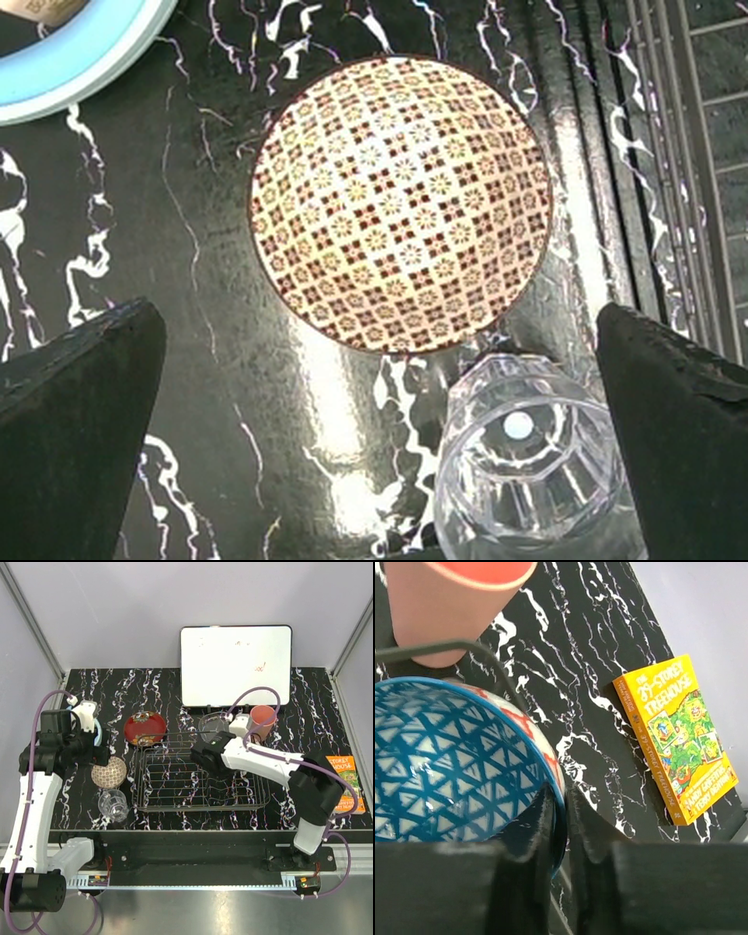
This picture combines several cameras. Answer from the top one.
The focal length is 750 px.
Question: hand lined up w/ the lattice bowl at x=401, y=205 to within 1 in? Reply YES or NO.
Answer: NO

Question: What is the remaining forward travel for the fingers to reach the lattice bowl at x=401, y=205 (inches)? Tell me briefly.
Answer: Approximately 3.6 in.

